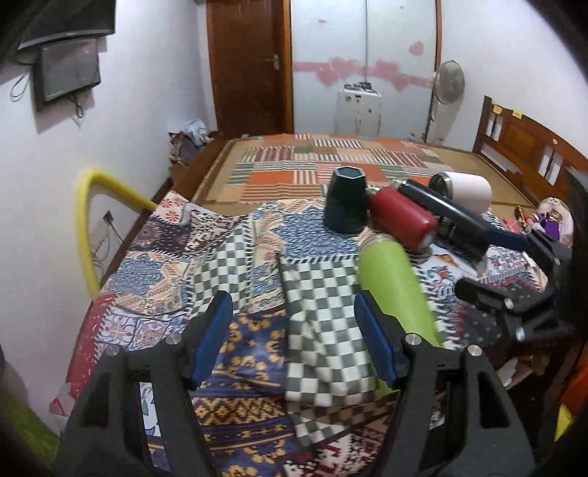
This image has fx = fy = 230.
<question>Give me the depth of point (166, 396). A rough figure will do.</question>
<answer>Looks like 0.04 metres.</answer>
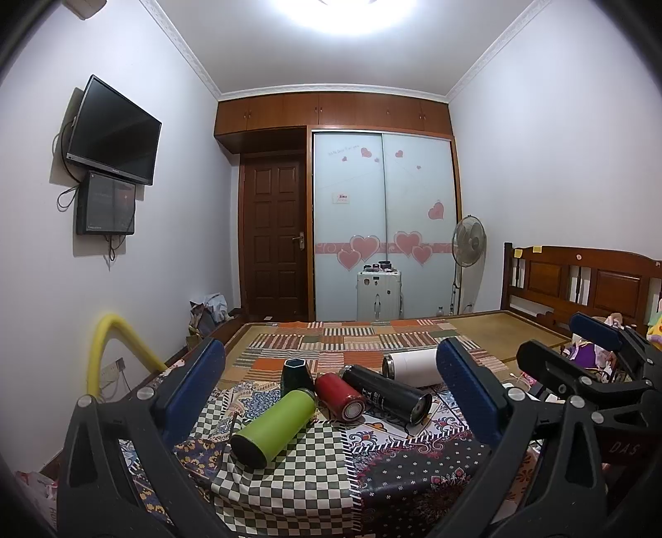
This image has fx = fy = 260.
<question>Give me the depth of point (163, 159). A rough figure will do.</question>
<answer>Looks like 1.37 metres.</answer>
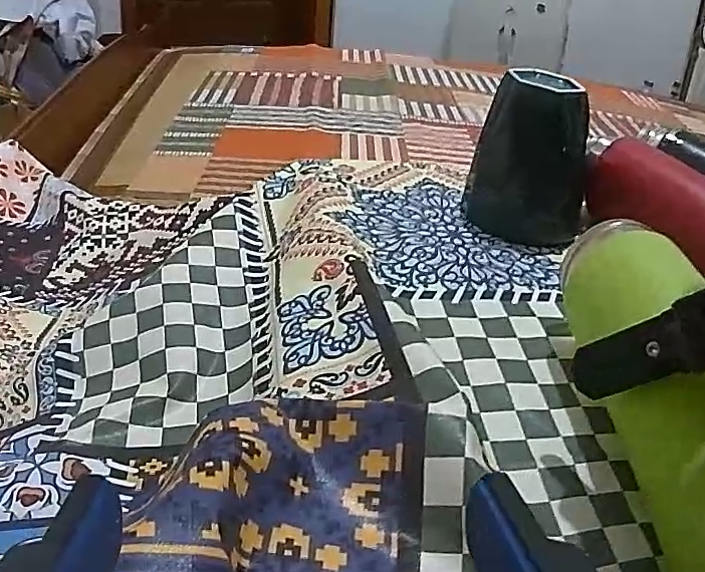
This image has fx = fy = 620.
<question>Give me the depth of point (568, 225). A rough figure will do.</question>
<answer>Looks like 0.34 metres.</answer>
